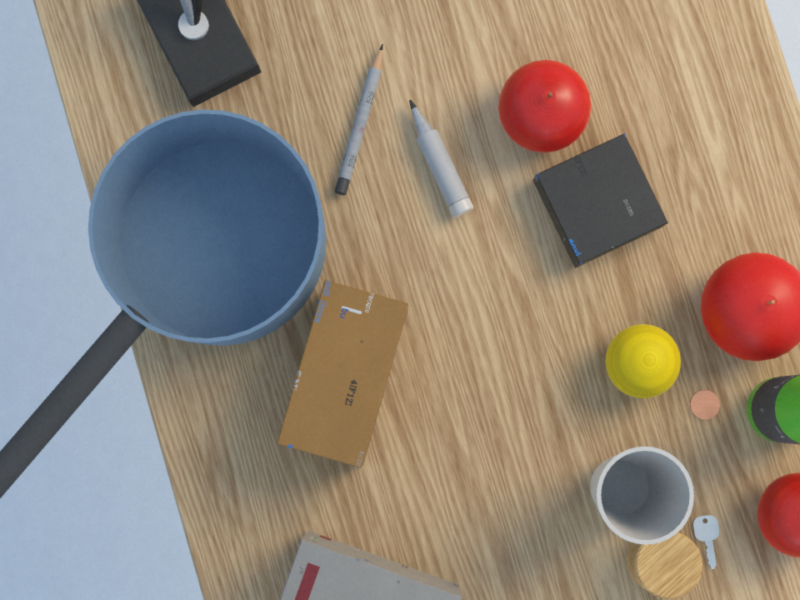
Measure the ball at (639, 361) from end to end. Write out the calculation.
Actual size ~ 5.5 cm
Endpoints: (606, 361), (680, 361)
Size in the image = 680 - 606 = 74 px
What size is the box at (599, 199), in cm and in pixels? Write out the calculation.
Actual size ~ 8.0 cm
Endpoints: (553, 222), (646, 178)
Size in the image = sqrt((646 - 553)**2 + (222 - 178)**2) = 103 px
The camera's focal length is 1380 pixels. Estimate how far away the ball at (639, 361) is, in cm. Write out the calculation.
Depth = focal length * actual size / size in the image = 1380 * 5.5 / 74 = 102.6 cm
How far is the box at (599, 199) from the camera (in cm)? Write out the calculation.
Depth = focal length * actual size / size in the image = 1380 * 8.0 / 103 = 107.2 cm
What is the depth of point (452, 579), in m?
1.072
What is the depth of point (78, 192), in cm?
196.7
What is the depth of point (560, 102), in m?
1.037
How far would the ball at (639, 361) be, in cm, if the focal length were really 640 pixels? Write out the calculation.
Depth = focal length * actual size / size in the image = 640 * 5.5 / 74 = 47.6 cm
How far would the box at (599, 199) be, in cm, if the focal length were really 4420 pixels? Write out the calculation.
Depth = focal length * actual size / size in the image = 4420 * 8.0 / 103 = 343.3 cm
